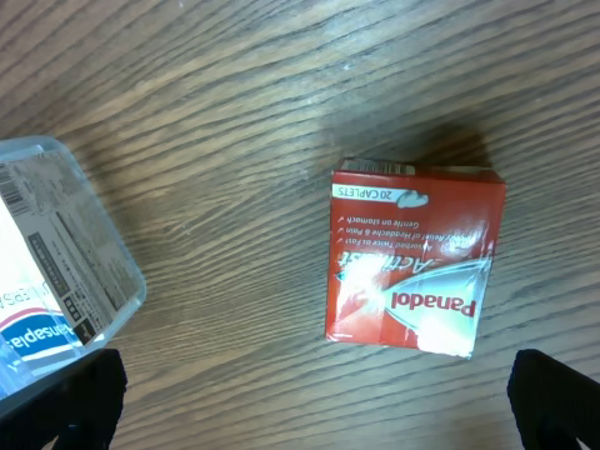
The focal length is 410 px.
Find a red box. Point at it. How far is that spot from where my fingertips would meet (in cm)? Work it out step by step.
Where the fingertips would meet: at (310, 372), depth ≈ 9.5 cm
Red box: at (416, 214), depth ≈ 15.5 cm
Forward = object depth - fingertip depth = 15.5 - 9.5 = 6.0 cm
Right of the fingertips ≈ 4.1 cm
Down from the fingertips ≈ -3.8 cm
Total distance = sqrt(forward^2 + right^2 + down^2) = sqrt(6.0^2 + 4.1^2 + (-3.8)^2) = 8.2 cm
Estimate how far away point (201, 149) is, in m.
0.210
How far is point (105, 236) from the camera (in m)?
0.223
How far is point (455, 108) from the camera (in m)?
0.179
